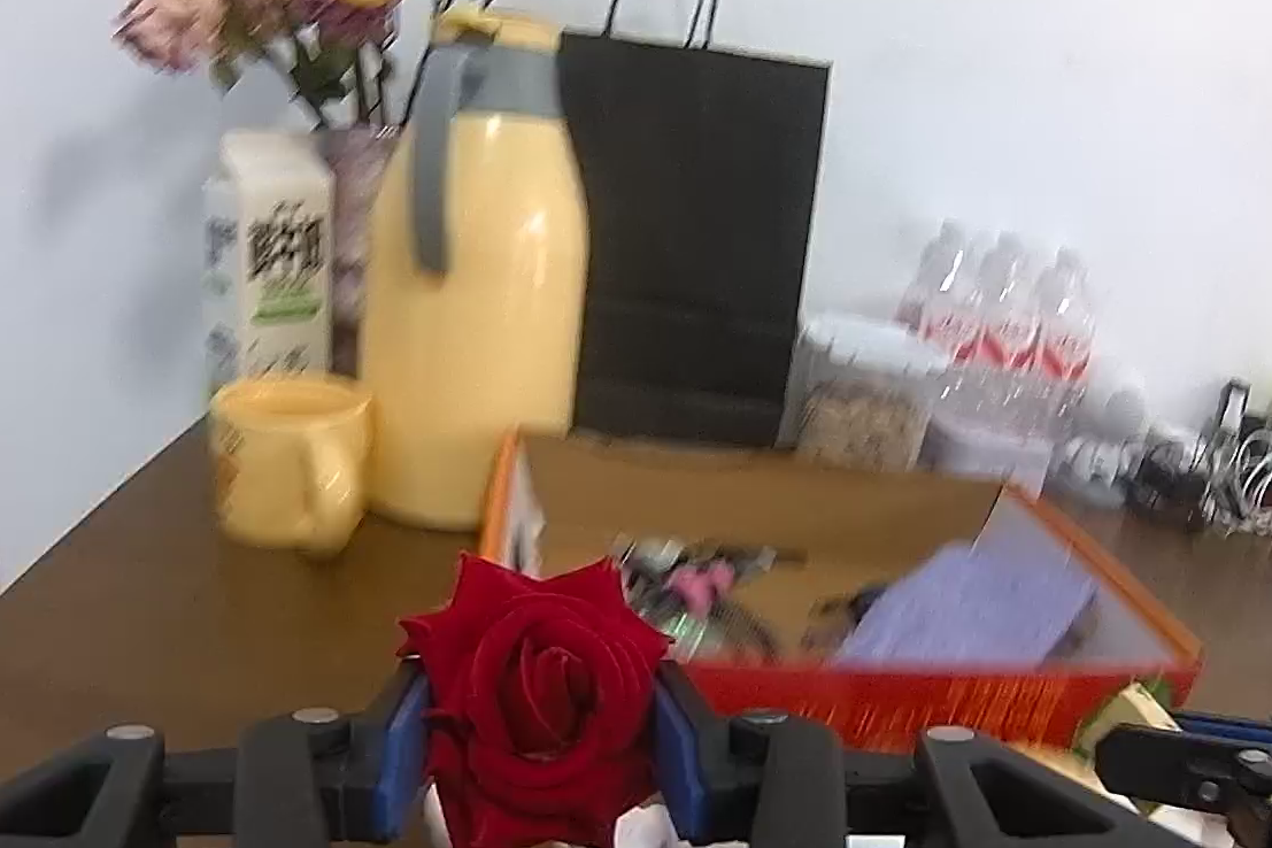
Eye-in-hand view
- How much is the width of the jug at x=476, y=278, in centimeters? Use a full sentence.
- Width-wise, the jug at x=476, y=278 comes in at 13.2cm.
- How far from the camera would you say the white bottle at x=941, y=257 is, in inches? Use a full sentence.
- The white bottle at x=941, y=257 sits 27.1in from the camera.
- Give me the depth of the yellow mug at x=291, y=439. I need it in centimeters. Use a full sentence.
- Measured from the camera, the yellow mug at x=291, y=439 is 45.7cm away.
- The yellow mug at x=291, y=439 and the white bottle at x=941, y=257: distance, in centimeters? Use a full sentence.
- The straight-line distance between the yellow mug at x=291, y=439 and the white bottle at x=941, y=257 is 56.9cm.
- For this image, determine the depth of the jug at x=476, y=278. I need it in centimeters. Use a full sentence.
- The range from the camera to the jug at x=476, y=278 is 47.8cm.
